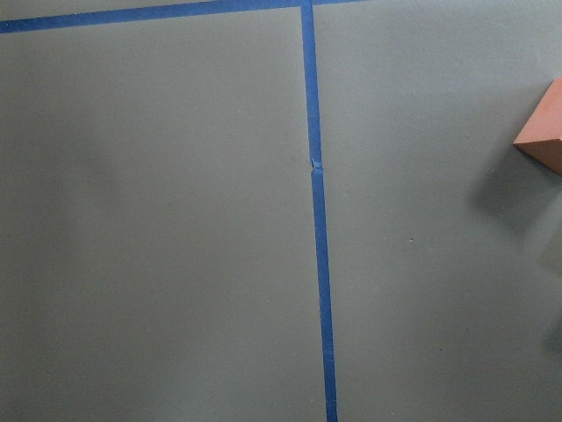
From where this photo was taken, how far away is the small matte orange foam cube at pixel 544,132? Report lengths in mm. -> 300 millimetres
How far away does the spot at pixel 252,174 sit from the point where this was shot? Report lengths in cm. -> 34.1 centimetres
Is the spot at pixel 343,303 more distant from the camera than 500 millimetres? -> no
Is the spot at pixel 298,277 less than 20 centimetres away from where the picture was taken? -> no
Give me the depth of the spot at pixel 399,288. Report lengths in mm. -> 350 millimetres
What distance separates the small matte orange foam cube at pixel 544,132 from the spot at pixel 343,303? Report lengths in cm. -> 20.3 centimetres
